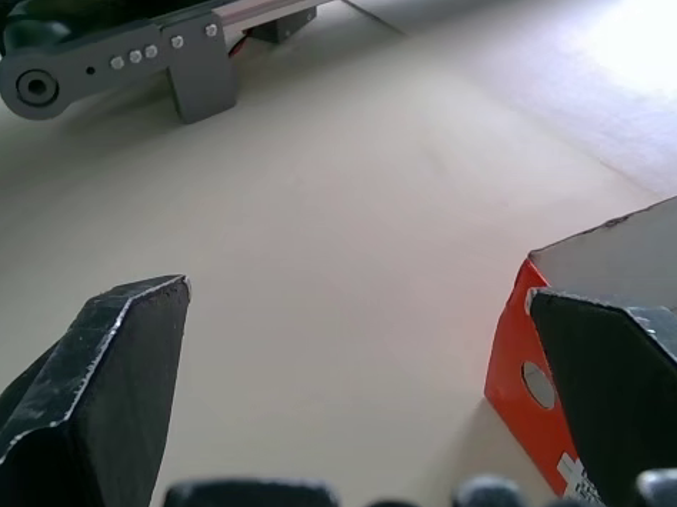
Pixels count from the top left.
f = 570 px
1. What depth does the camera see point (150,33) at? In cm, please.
Approximately 31.0 cm
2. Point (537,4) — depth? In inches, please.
Approximately 19.0 in
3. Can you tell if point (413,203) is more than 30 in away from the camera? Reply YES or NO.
NO
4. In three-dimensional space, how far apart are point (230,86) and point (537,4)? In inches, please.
Approximately 11.1 in
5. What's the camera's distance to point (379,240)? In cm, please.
Approximately 29.1 cm
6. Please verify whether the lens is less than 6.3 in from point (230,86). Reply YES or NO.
NO
